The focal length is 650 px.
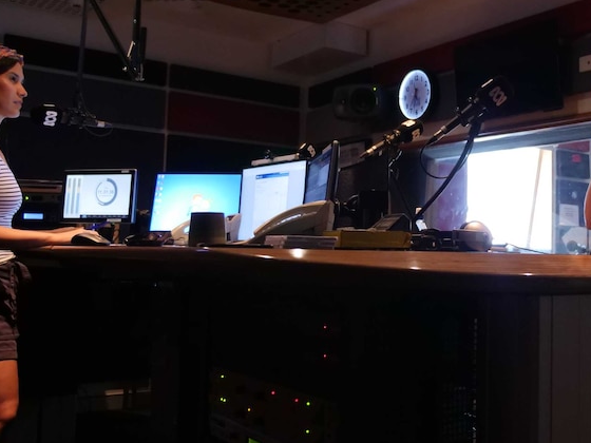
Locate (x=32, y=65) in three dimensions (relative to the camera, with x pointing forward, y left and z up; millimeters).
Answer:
(4237, 1661, 985)

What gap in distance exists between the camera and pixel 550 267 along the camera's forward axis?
705 millimetres

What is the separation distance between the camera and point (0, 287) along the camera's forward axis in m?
1.75

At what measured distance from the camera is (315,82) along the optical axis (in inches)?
204

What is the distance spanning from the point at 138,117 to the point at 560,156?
2.80 meters

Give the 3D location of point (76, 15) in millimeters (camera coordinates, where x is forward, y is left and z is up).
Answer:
(4319, 1413, 1335)

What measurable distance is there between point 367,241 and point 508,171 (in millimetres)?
2869

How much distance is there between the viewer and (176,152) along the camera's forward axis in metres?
4.72

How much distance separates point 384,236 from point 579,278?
0.75m

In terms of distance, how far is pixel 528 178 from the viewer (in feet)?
12.6

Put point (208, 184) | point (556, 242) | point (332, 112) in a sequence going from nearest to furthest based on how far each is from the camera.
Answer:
1. point (208, 184)
2. point (556, 242)
3. point (332, 112)

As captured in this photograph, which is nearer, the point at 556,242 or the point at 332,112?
the point at 556,242

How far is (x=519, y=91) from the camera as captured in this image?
3274mm

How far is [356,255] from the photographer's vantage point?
84 cm

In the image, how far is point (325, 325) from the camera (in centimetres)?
112

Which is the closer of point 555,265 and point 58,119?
point 555,265

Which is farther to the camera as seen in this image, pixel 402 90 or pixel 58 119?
pixel 402 90

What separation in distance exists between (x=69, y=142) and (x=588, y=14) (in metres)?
3.18

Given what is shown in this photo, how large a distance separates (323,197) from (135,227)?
4.72 feet

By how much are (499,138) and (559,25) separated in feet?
2.27

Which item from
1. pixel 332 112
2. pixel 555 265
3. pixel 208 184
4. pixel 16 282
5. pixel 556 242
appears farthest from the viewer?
pixel 332 112

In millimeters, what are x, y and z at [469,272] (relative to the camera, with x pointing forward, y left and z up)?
(596, -161, -47)

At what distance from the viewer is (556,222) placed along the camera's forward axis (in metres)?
3.69
